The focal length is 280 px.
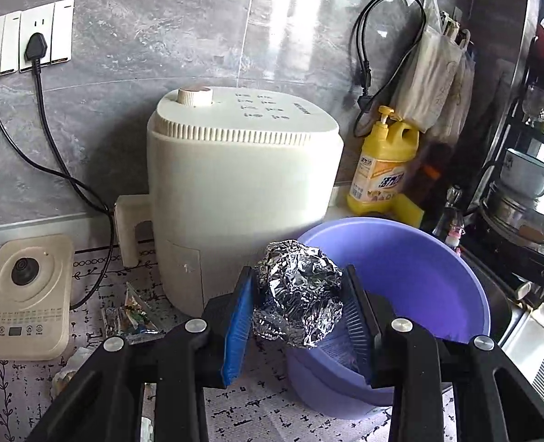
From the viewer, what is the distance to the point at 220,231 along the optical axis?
0.848ft

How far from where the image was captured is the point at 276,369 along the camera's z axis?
1.010ft

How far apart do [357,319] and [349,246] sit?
0.211 m

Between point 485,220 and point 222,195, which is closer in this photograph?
point 222,195

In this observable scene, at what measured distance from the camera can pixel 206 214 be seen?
24.7 cm

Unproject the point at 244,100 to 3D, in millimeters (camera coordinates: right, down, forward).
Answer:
(-34, -137, 302)

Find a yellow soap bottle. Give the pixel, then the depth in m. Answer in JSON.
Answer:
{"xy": [384, 166], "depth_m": 0.535}

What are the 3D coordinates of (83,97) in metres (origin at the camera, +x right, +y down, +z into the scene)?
(-0.272, -0.166, 0.304)

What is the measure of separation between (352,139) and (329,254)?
0.364 m

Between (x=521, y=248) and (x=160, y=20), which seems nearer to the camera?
(x=160, y=20)

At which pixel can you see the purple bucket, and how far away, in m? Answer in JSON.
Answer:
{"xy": [416, 276], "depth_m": 0.284}

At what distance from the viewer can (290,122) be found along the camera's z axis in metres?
0.248

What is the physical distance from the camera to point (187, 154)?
0.214 m

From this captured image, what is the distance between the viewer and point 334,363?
0.160 metres

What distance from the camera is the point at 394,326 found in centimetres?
7.5

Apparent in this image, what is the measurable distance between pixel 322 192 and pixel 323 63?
293 mm

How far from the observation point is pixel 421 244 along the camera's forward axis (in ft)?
0.894

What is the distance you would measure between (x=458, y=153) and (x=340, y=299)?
0.662m

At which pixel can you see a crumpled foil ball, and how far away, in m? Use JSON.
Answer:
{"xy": [297, 293], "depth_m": 0.117}

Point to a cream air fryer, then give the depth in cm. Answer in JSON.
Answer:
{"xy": [242, 185], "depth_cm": 23.6}

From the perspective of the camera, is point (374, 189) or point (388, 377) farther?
point (374, 189)
